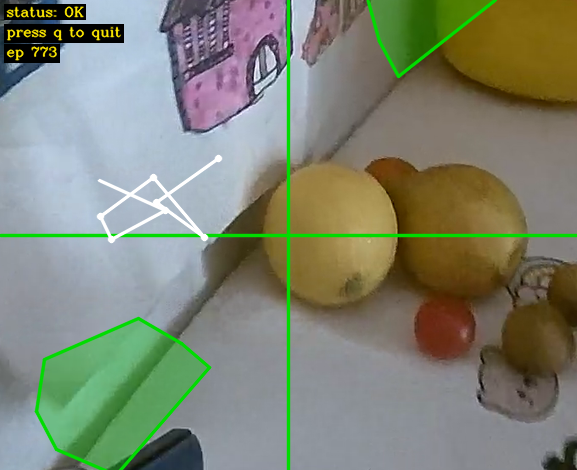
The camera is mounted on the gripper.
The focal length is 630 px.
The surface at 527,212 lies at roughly 13.2 in from the camera.
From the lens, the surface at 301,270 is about 9.7 in away.
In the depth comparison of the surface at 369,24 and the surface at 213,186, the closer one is the surface at 213,186.
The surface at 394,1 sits 17.1 in from the camera.
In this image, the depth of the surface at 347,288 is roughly 9.6 in.
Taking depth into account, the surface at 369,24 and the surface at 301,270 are 8.2 in apart.
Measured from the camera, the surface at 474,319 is 10.2 in away.
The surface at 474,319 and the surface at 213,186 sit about 4.8 in from each other.
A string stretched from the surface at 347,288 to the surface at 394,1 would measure 10.8 in.
